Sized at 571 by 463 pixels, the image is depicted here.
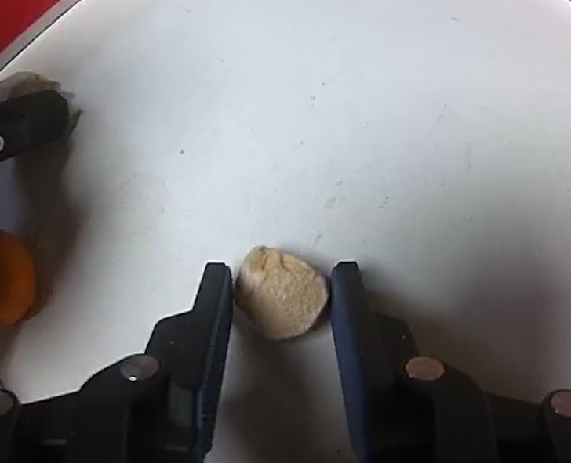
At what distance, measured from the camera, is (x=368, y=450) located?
72 mm

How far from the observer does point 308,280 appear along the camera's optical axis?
120 millimetres

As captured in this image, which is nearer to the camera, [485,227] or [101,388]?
[101,388]

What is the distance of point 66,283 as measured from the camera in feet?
0.475

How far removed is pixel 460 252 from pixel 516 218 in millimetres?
20

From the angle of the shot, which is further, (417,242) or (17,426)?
(417,242)

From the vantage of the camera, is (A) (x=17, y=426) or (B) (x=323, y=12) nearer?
(A) (x=17, y=426)

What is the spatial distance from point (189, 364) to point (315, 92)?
100mm

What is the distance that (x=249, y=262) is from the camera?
123 millimetres

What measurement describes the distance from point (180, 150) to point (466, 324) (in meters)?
0.102

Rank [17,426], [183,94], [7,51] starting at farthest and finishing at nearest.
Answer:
[7,51] > [183,94] > [17,426]

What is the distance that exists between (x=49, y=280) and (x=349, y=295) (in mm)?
99

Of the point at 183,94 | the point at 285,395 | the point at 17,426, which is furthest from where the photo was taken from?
the point at 183,94

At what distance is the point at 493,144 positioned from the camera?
13.8cm

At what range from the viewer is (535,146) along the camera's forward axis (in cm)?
13.5

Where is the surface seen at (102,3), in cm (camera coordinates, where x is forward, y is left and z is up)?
(18.7, 8.2, 10.0)

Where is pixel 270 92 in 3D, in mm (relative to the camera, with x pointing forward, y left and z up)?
(155, 5, 46)

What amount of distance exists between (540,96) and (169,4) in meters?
0.148

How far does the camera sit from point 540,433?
0.069m

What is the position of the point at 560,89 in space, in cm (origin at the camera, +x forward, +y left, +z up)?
(14.0, -9.4, 4.5)

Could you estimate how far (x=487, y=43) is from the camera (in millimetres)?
149

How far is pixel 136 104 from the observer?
163mm

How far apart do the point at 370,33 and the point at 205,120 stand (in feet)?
0.214
